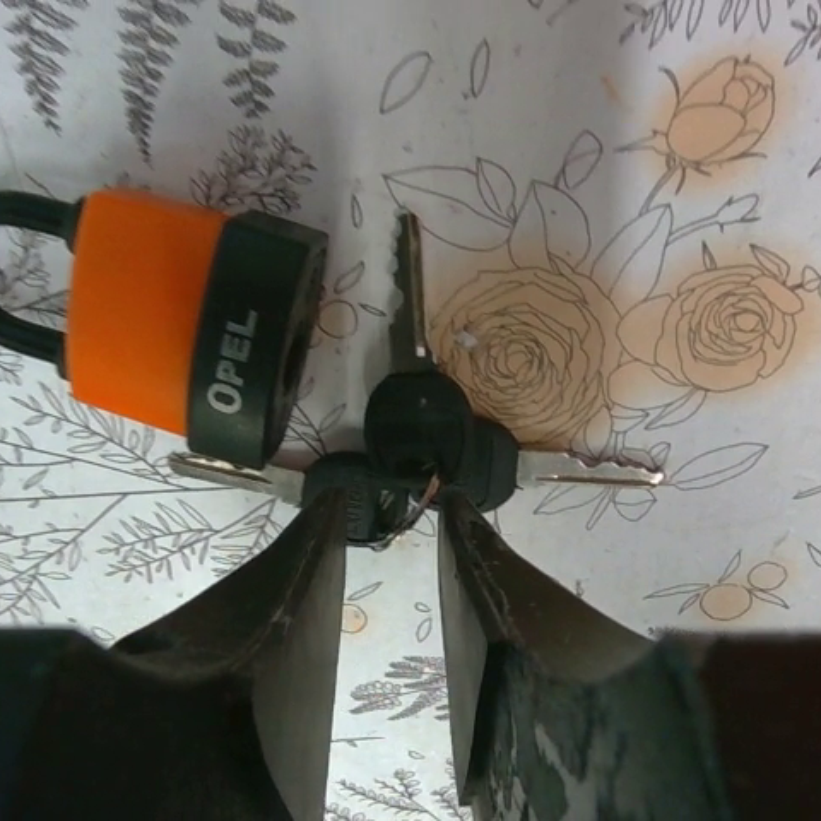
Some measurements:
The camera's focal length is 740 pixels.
**Question:** How far does the hand need to go straight ahead to be even with the orange padlock at column 178, row 351, in inches?
**Answer:** 0.5

**Question:** How far do I shift left or right to line up with the orange padlock at column 178, row 351, in inches? Use signs: + is right.
**Answer:** -1.5

**Question:** remaining gripper advance to the key at column 416, row 414, in inches?
**Answer:** 0.6

**Question:** How far sideways must you move the gripper to be aligned with the key at column 416, row 414, in inches? Positive means right.
**Answer:** 0.2

